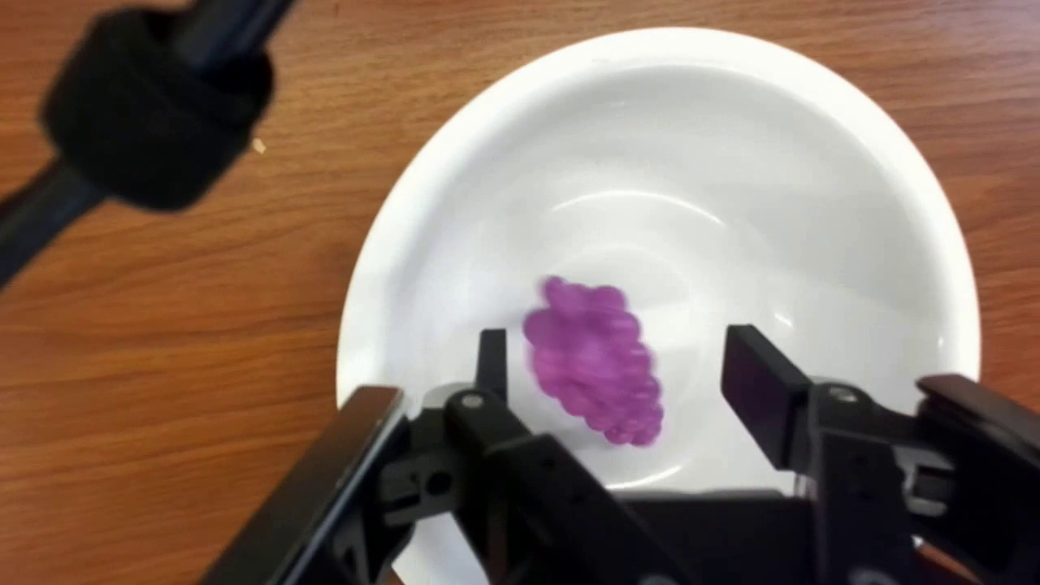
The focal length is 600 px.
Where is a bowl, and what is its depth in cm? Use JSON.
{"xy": [673, 167], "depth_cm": 21.7}
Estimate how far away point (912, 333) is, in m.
0.20
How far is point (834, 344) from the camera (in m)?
0.22
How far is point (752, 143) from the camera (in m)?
0.20
